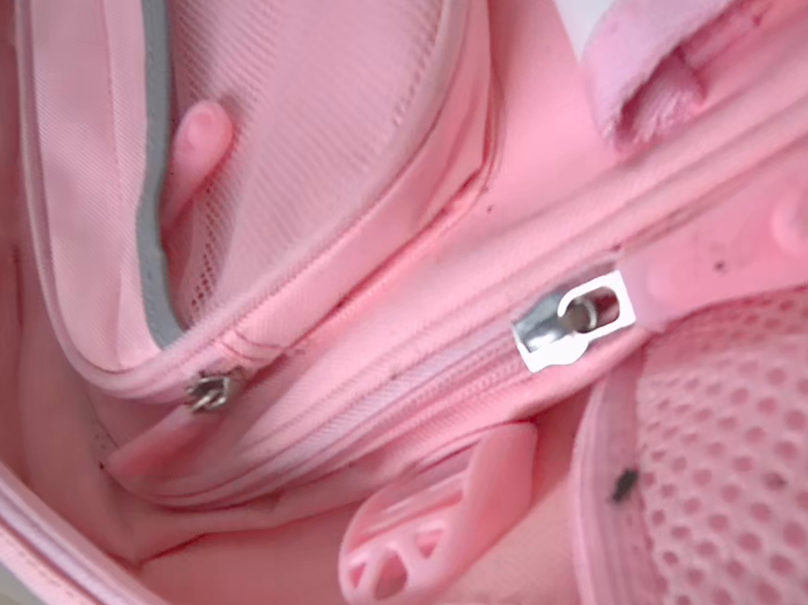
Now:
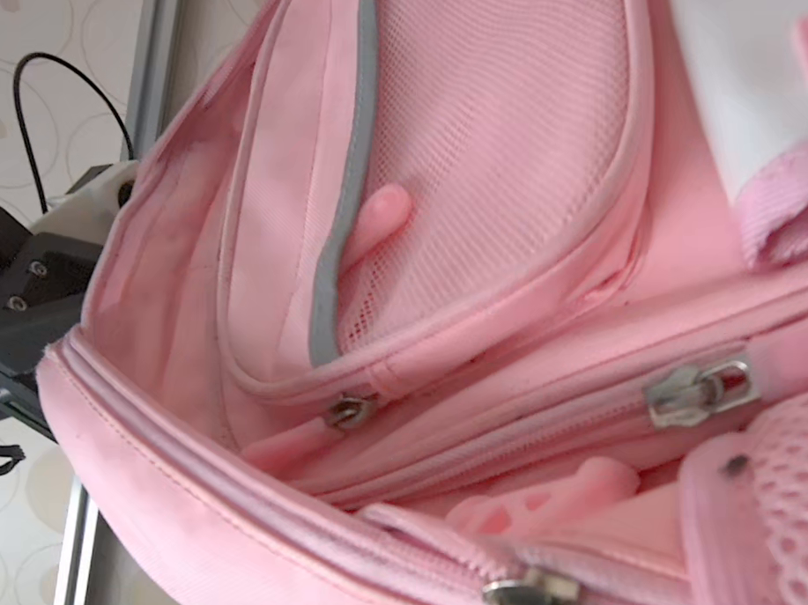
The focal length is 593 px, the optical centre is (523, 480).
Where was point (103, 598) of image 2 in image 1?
out of view
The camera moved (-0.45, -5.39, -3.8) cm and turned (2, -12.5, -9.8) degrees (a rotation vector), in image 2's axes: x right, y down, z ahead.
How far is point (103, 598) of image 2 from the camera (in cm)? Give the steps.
Match in image 1: out of view, so can't triangulate
Depth ≈ 71.8 cm
